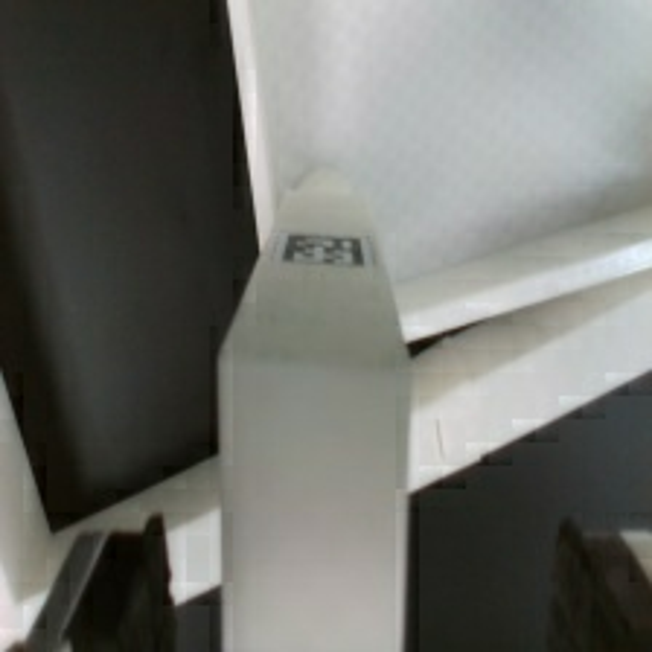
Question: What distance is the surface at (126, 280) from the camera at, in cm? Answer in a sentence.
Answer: The surface at (126, 280) has a depth from the camera of 20.7 cm.

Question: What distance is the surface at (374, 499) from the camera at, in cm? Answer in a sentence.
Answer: The surface at (374, 499) has a depth from the camera of 7.5 cm.

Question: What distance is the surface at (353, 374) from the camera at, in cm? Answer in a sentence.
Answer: The surface at (353, 374) has a depth from the camera of 7.1 cm.

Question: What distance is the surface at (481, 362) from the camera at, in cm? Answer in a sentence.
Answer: The surface at (481, 362) has a depth from the camera of 19.4 cm.

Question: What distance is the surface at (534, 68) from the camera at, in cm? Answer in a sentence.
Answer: The surface at (534, 68) has a depth from the camera of 19.6 cm.

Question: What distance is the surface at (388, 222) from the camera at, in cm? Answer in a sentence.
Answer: The surface at (388, 222) has a depth from the camera of 20.5 cm.

